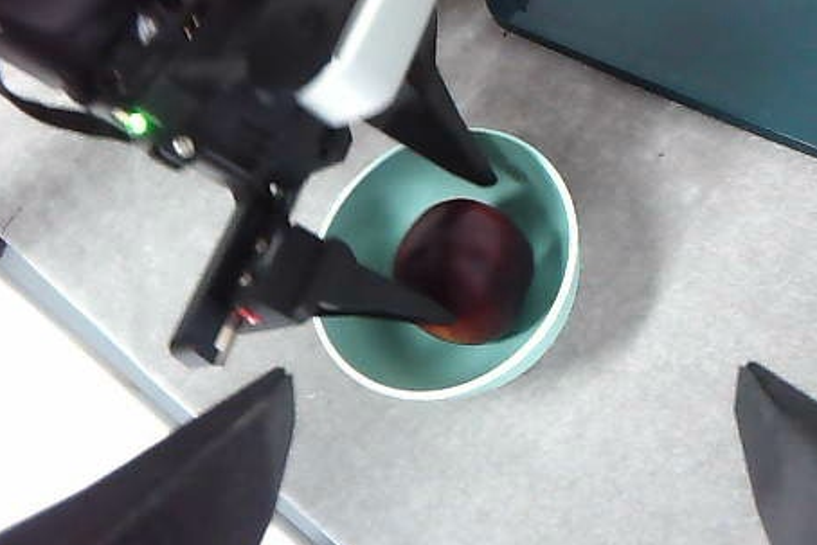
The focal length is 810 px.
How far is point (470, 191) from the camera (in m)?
0.379
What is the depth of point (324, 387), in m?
0.391
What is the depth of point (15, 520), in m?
0.416
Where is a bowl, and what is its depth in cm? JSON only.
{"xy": [546, 220], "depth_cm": 36.4}
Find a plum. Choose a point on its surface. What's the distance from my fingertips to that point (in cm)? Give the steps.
Where the fingertips would meet: at (521, 392), depth ~ 12.3 cm
Plum: at (461, 267), depth ~ 32.4 cm
Forward = object depth - fingertip depth = 32.4 - 12.3 = 20.1 cm
Right of the fingertips ~ -2.2 cm
Down from the fingertips ~ -0.2 cm
Total distance = sqrt(forward**2 + right**2 + down**2) = sqrt(20.1**2 + (-2.2)**2 + (-0.2)**2) = 20.2 cm
